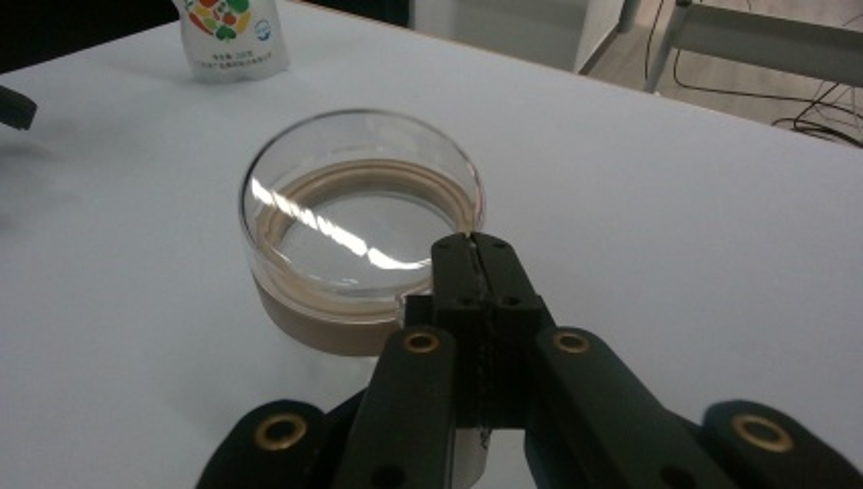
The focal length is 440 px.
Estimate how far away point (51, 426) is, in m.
0.195
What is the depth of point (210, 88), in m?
0.412
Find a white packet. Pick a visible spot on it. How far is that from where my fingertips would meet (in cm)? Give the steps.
Where the fingertips would meet: pixel (465, 270), depth ≈ 11.2 cm
White packet: pixel (233, 27), depth ≈ 38.5 cm
Forward = object depth - fingertip depth = 38.5 - 11.2 = 27.3 cm
Right of the fingertips ≈ -18.2 cm
Down from the fingertips ≈ -19.6 cm
Straight-line distance = sqrt(forward^2 + right^2 + down^2) = sqrt(27.3^2 + (-18.2)^2 + (-19.6)^2) = 38.2 cm
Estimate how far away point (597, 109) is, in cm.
39.8
